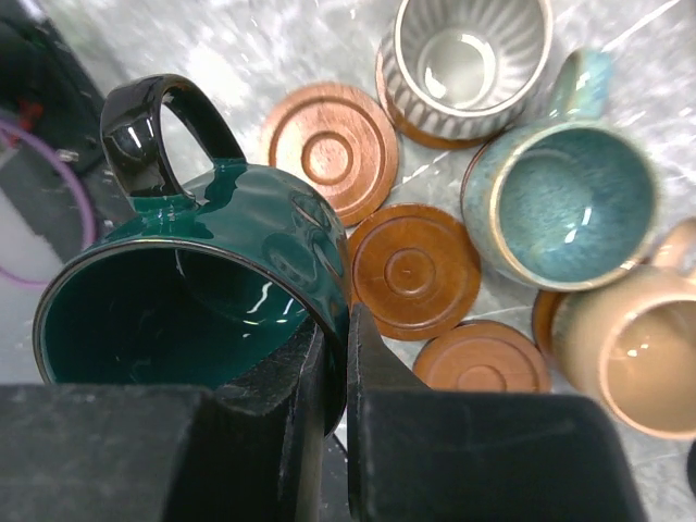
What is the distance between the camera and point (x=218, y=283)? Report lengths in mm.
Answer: 178
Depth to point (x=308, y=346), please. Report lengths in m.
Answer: 0.102
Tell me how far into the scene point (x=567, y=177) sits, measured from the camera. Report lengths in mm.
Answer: 298
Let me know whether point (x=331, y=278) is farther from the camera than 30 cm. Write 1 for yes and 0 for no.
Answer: 0
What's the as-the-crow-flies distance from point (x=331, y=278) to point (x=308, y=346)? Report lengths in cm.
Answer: 2.8
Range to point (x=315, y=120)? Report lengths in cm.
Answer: 32.4
